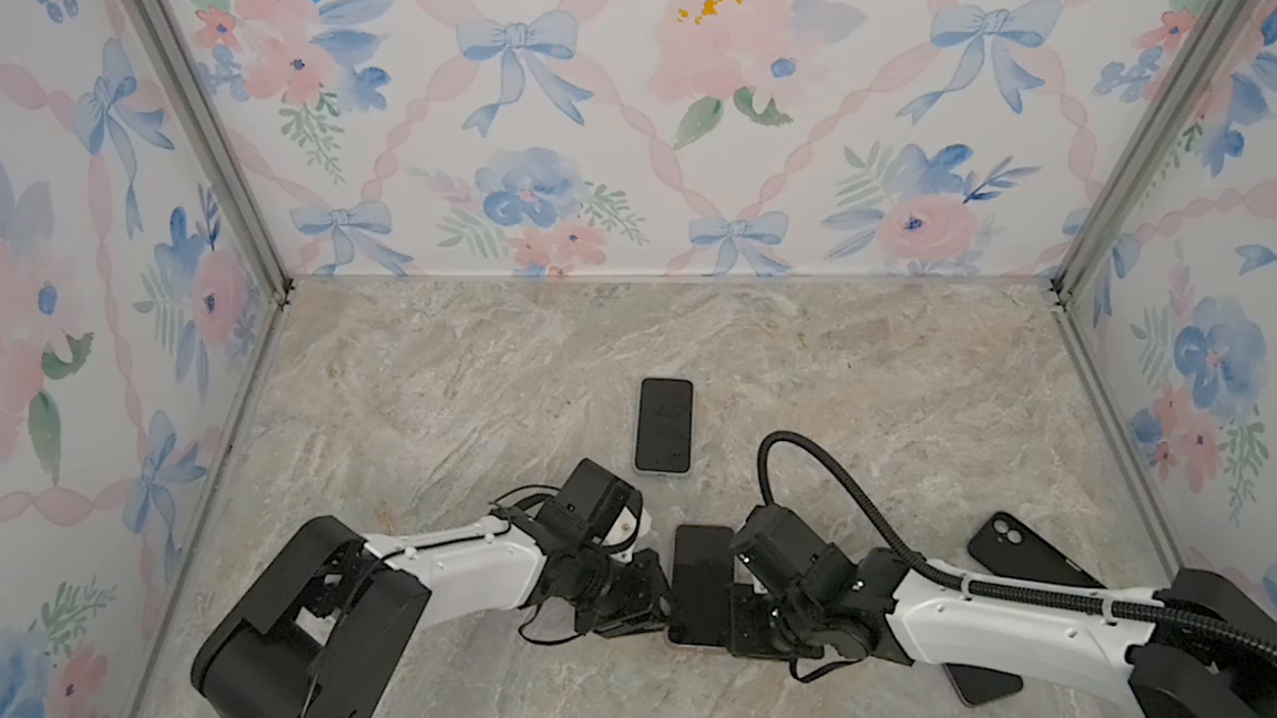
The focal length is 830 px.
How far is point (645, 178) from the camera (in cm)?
113.4
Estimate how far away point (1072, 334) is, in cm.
122.3
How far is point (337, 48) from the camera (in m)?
0.98
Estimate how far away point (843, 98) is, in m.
1.04
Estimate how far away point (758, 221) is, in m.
1.20
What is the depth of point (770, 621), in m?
0.76
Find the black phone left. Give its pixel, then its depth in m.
(664, 410), 1.077 m
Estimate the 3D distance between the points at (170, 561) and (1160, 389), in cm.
125.8
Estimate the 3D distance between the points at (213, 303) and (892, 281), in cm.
96.6
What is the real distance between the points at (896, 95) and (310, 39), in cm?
71.2
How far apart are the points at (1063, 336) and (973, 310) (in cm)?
13.3
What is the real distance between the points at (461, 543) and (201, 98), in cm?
73.1
